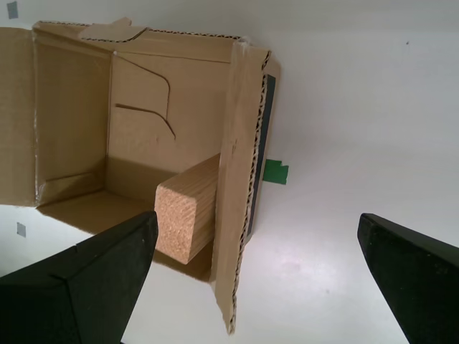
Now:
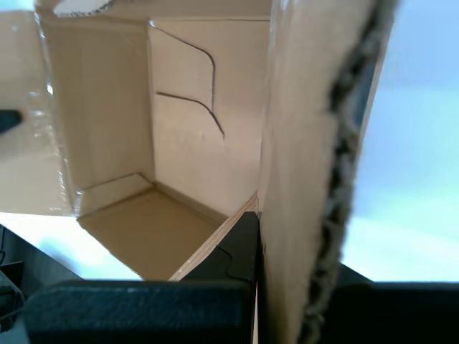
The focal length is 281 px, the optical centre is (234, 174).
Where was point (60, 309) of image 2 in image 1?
on the gripper
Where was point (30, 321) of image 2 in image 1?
on the gripper
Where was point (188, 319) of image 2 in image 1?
on the gripper
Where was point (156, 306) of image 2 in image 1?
on the gripper
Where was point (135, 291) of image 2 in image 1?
on the gripper
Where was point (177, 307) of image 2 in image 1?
on the gripper
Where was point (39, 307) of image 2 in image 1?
on the gripper
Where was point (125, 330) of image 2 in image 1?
on the gripper
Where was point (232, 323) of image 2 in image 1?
on the gripper
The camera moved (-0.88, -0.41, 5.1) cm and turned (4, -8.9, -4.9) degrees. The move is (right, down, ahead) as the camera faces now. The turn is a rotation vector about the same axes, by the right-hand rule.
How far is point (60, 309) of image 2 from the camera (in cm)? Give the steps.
Match in image 1: it moves with the camera, so can't triangulate
Depth ≈ 3.6 cm
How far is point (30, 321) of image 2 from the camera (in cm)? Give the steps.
Match in image 1: it moves with the camera, so can't triangulate
Depth ≈ 3.7 cm
